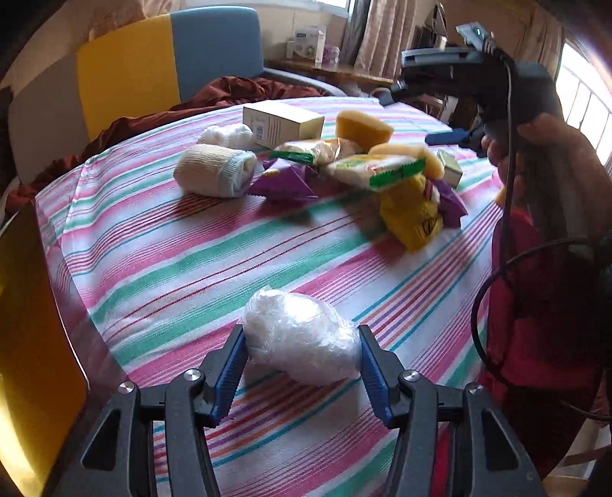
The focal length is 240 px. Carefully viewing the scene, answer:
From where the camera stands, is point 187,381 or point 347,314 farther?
point 347,314

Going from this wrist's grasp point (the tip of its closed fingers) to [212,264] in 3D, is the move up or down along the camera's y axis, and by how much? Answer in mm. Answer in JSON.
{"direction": "up", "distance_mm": 36}

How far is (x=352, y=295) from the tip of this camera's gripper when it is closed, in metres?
0.05

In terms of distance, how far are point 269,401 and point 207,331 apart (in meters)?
0.06

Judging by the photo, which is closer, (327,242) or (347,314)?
(347,314)

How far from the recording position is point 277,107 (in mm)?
254

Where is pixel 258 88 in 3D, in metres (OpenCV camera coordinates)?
(-0.122, -0.514, 0.524)

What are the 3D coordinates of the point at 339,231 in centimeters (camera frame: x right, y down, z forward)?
(3.2, -2.9, 19.3)

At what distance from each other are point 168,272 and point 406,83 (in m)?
0.25

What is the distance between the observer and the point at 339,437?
10.2 centimetres

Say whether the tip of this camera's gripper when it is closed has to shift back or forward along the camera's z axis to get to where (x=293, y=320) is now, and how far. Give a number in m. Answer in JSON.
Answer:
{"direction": "back", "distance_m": 0.026}

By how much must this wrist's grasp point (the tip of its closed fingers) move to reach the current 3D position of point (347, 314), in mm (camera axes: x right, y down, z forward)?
(31, -4, 18)

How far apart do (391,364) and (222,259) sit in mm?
131

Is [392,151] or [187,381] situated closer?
[187,381]

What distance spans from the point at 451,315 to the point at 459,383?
0.06 metres

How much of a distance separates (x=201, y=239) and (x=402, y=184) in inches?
6.63

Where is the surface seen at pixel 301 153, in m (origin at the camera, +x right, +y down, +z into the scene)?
(0.000, -0.108, 0.205)

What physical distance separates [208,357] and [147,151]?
1.058ft

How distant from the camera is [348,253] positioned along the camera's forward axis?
180mm

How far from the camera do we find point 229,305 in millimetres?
143

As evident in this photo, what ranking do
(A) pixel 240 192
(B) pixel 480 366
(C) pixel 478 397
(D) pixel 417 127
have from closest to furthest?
1. (C) pixel 478 397
2. (B) pixel 480 366
3. (A) pixel 240 192
4. (D) pixel 417 127

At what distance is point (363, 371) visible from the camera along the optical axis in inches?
4.00

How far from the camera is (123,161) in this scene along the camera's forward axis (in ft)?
0.79

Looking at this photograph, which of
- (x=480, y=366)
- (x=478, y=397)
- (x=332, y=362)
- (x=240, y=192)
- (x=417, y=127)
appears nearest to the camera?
(x=478, y=397)

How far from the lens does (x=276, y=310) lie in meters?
0.11

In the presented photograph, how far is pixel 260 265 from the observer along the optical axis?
0.16m

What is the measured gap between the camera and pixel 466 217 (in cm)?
23.7
